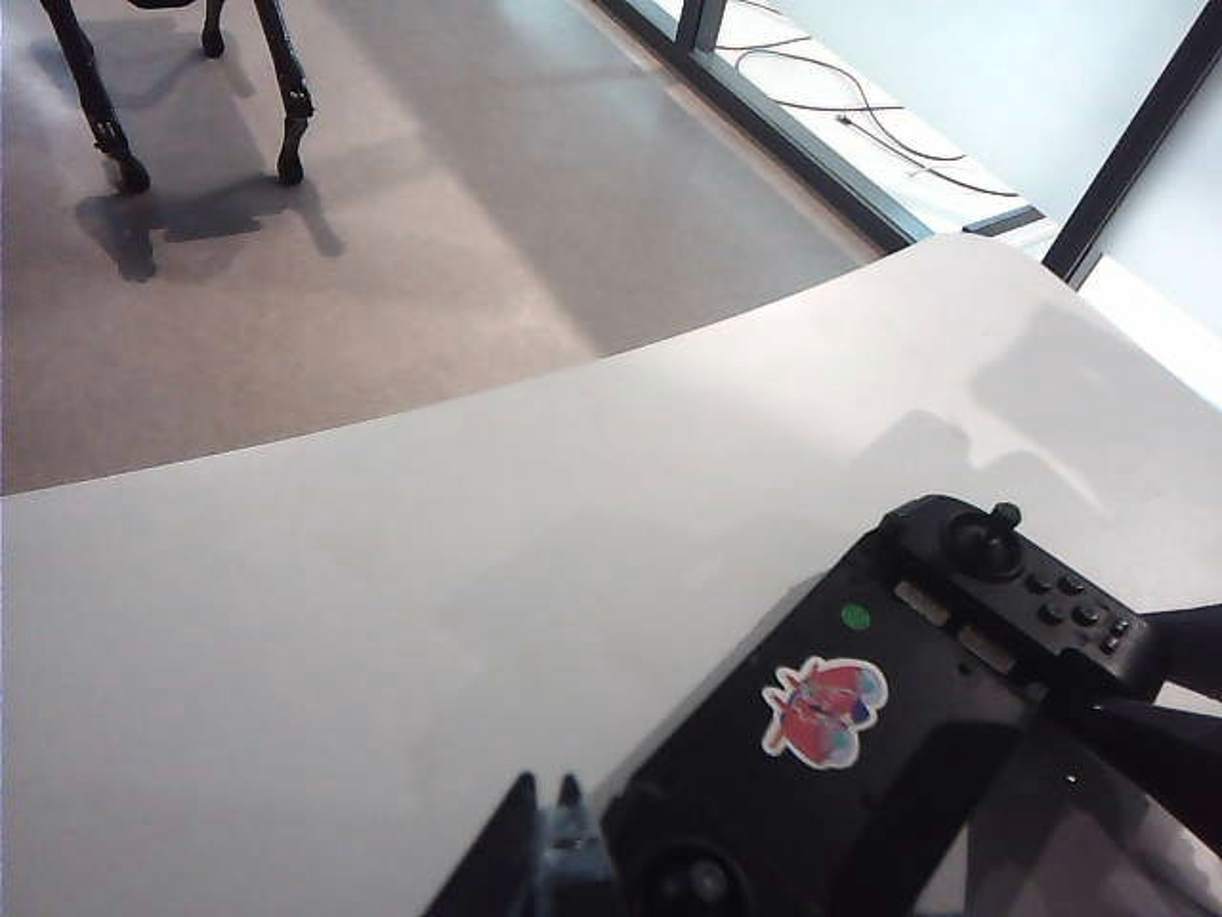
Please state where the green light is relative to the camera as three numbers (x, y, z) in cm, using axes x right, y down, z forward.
[8.0, 5.5, 30.6]

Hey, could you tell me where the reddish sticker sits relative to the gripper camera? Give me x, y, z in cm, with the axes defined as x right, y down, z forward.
[6.6, 7.7, 28.3]

